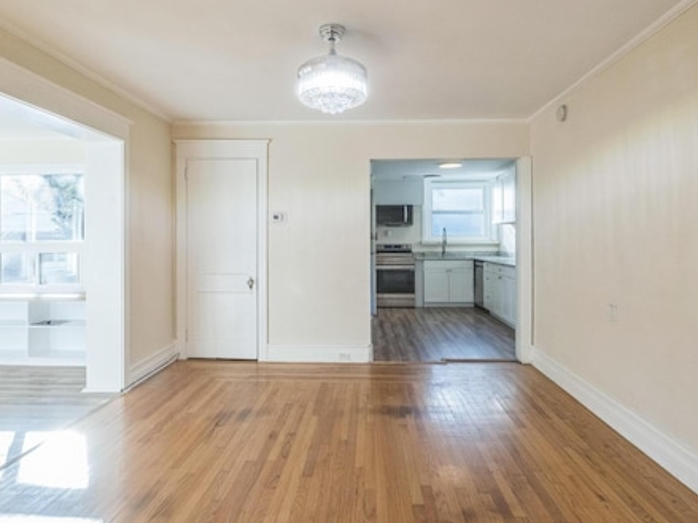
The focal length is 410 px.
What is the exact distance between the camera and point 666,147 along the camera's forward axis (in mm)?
2149

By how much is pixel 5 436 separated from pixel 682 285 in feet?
13.1

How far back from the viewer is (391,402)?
3.11 metres

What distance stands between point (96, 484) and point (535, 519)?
2092 millimetres

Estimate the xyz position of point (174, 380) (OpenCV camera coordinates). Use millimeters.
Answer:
(-1497, 1019, 3615)

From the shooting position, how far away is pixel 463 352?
4.45 m

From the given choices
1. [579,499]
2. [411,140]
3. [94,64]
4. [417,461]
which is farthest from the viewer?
[411,140]

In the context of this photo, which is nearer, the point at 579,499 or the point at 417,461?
the point at 579,499

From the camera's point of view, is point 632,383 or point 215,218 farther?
point 215,218

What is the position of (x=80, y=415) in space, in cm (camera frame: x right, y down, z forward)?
(-186, 106, 294)

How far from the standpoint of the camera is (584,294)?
9.98 ft

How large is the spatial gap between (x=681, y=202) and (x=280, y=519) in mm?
2456

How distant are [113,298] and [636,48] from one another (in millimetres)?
4002

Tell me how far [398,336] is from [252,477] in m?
3.29

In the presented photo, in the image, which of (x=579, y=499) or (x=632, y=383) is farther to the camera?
(x=632, y=383)

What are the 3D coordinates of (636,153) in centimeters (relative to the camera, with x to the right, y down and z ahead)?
(170, -64, 239)

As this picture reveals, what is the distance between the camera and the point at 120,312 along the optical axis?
11.0 ft

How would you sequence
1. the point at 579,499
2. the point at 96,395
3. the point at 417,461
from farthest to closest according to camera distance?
the point at 96,395 > the point at 417,461 > the point at 579,499

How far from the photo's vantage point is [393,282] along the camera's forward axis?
7458mm

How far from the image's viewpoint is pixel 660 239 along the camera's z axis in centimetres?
222

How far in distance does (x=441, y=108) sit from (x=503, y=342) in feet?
9.19

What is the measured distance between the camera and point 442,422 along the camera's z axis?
9.09 ft

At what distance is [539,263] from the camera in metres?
3.83
